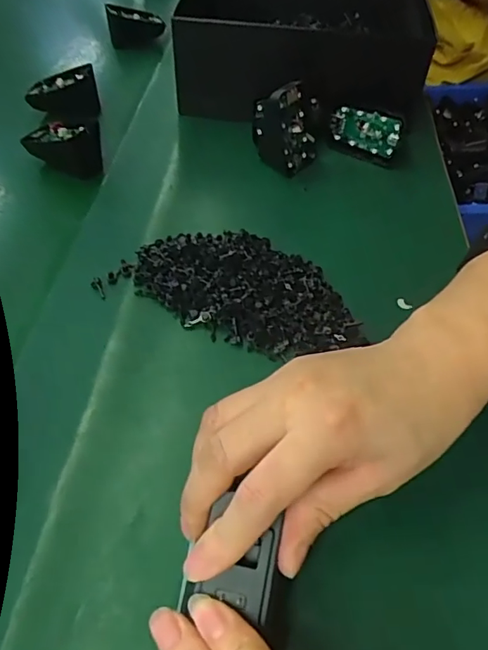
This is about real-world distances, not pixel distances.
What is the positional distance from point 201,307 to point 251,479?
15.7 centimetres

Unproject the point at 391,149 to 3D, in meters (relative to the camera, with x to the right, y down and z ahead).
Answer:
(0.130, -0.154, 0.440)

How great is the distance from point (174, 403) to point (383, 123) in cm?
30.5

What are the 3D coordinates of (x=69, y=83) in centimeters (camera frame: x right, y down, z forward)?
(-16.5, -22.9, 47.5)

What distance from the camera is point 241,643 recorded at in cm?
18.4

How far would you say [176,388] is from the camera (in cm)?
29.6

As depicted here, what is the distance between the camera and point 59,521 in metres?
0.237

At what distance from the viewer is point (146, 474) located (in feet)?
0.858

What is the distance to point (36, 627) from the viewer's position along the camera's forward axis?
21.4 cm

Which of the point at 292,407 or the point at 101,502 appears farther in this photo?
the point at 101,502

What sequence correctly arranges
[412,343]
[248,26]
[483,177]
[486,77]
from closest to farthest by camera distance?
[412,343] < [248,26] < [483,177] < [486,77]

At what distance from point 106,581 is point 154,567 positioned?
22mm

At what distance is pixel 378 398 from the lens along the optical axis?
0.201 meters

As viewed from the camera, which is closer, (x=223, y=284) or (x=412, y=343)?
(x=412, y=343)

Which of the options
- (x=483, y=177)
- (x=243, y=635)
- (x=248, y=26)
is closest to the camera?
(x=243, y=635)

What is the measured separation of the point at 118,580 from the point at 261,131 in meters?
0.374

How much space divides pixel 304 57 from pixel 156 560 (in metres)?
0.427

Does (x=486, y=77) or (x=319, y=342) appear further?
(x=486, y=77)

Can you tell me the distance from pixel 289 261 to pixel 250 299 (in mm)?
50

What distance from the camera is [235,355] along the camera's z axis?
1.027 feet

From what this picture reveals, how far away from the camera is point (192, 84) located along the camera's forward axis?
1.611 ft

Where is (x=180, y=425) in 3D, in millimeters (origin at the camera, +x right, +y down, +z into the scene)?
(-36, 57, 283)

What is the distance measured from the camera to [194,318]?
1.061 ft
